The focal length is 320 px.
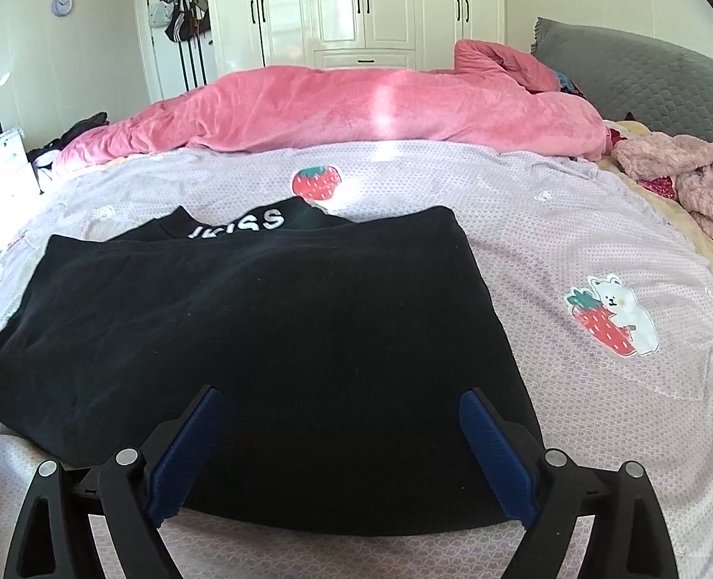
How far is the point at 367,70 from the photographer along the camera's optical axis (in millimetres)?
430

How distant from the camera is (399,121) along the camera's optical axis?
1.317 feet

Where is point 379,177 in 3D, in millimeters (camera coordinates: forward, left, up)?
(345, -26, 127)

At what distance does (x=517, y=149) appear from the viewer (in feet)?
1.404

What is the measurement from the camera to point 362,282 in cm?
19.2

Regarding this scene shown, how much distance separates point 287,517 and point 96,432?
11.7cm

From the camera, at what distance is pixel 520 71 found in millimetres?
803

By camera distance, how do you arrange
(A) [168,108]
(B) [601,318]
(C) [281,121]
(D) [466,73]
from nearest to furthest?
(B) [601,318], (C) [281,121], (A) [168,108], (D) [466,73]

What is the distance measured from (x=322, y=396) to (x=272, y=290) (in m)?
0.077

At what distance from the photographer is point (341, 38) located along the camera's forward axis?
190.0cm

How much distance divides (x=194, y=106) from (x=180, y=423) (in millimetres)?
664

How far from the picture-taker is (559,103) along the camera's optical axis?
478 mm

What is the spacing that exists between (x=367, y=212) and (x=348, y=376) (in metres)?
0.182

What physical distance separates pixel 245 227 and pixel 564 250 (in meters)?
0.297

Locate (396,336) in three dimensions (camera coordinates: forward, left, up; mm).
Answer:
(160, -21, -24)

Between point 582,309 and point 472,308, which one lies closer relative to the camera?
point 472,308

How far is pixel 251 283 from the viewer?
0.193 m

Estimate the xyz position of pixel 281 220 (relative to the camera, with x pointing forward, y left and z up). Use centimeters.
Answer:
(27.4, 6.6, 6.2)

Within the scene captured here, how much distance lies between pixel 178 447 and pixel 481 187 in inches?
14.22

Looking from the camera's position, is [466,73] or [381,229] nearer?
[381,229]

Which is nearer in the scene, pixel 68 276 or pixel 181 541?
pixel 181 541

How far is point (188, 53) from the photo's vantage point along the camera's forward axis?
2.174 meters

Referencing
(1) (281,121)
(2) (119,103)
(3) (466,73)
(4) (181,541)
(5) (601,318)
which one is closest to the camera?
(4) (181,541)
